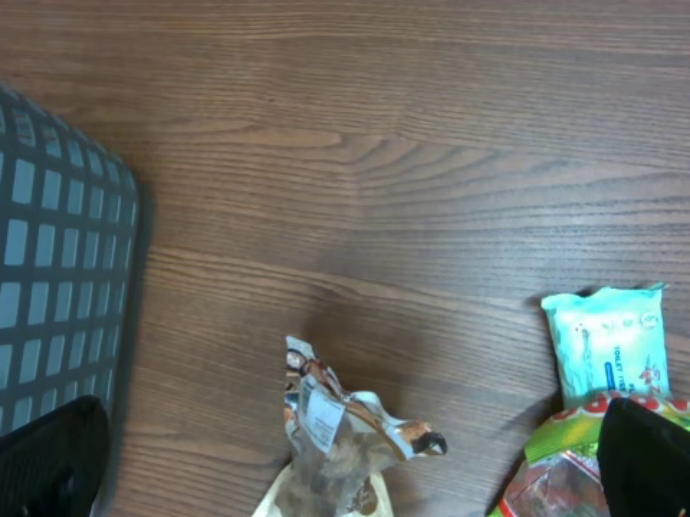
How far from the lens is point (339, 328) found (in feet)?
1.291

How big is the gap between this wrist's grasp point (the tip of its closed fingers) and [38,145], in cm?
26.8

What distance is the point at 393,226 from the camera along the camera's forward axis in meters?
0.390

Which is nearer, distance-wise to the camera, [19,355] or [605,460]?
[605,460]

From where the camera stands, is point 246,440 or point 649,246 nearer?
point 649,246

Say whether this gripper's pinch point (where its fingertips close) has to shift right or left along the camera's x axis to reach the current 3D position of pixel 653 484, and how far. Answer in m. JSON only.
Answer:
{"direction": "right", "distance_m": 0.049}

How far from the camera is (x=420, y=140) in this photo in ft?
1.281

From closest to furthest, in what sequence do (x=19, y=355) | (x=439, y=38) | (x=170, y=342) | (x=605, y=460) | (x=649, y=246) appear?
(x=605, y=460) → (x=19, y=355) → (x=649, y=246) → (x=439, y=38) → (x=170, y=342)

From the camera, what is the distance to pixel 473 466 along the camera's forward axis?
1.207ft

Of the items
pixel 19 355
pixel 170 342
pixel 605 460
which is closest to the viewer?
pixel 605 460

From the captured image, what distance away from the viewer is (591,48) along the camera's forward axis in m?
0.371

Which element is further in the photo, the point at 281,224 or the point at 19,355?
the point at 281,224

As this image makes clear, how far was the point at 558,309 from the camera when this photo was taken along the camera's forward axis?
33.1 cm

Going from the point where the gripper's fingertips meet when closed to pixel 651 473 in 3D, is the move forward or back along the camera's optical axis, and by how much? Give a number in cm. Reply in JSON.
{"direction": "back", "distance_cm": 2.0}

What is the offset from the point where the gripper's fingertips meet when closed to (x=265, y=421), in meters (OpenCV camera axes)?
(-0.068, 0.106, 0.306)

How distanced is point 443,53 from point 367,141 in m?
0.097

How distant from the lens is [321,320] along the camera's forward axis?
0.397 metres

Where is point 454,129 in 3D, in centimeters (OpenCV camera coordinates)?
(9.1, -10.6, 38.6)

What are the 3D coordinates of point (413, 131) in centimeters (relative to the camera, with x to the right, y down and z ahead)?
(5.7, -10.7, 39.2)

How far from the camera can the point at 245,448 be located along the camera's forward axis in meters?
0.403

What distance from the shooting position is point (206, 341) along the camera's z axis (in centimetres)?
41.5

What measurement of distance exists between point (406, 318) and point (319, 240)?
0.098 meters

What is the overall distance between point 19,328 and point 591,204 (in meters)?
0.403

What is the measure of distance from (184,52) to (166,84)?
0.112ft

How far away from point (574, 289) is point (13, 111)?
15.38 inches

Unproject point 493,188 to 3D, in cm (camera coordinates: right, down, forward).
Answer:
(12.0, -5.6, 37.7)
